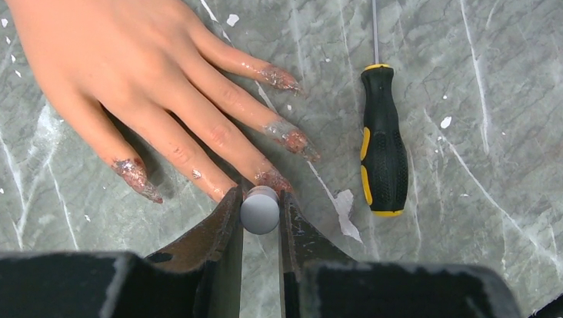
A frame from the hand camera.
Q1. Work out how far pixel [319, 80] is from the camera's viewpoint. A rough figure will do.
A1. about 20 cm

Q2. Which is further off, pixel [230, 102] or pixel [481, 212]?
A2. pixel [481, 212]

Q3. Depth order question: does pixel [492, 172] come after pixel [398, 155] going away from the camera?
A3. yes

